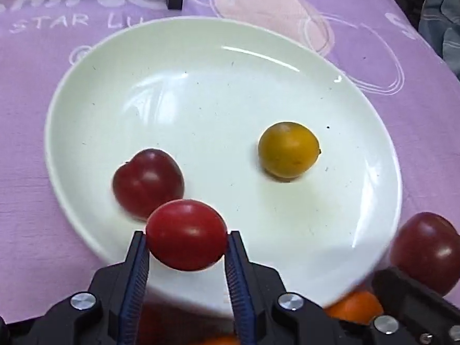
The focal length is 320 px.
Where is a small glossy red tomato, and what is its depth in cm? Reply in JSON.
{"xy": [185, 235], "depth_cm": 11.1}
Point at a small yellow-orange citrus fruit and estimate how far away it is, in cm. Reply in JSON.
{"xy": [288, 151], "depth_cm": 20.0}
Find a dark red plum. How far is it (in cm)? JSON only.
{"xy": [147, 182], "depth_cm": 16.6}
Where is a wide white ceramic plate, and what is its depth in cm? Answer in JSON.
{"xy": [221, 81], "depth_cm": 27.2}
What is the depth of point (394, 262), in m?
0.115
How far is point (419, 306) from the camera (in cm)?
9.2
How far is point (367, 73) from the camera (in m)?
0.319
